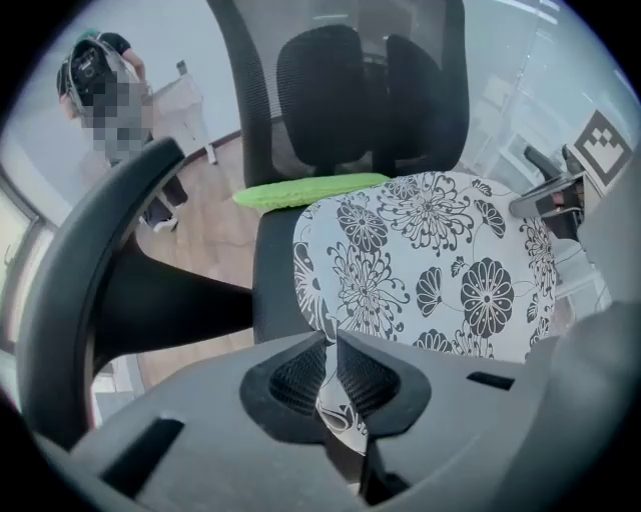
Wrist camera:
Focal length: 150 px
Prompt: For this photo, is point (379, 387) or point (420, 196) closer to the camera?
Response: Point (379, 387).

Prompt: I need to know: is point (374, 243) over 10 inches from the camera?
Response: No.

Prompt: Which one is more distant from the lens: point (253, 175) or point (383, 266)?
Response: Point (253, 175).

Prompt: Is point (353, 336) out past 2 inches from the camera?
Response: Yes.

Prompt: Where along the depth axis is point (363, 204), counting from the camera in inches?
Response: 9.2 inches.

